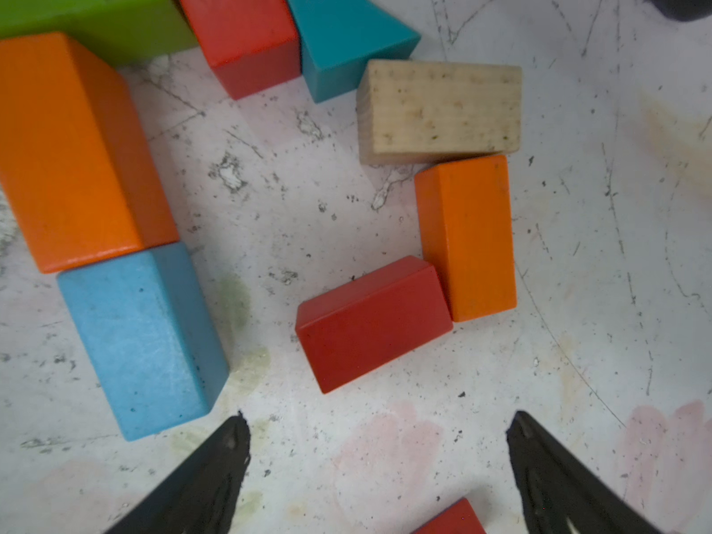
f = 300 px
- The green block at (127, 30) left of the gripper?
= Yes
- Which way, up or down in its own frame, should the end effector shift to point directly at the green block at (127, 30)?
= up
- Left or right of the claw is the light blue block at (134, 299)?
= left
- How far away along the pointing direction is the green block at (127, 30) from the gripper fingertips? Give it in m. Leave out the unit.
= 0.052
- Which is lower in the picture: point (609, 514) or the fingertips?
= Point (609, 514)
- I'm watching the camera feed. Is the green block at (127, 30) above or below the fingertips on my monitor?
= Above
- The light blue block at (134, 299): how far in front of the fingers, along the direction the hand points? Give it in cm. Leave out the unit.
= 1.9
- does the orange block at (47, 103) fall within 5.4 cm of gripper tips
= No
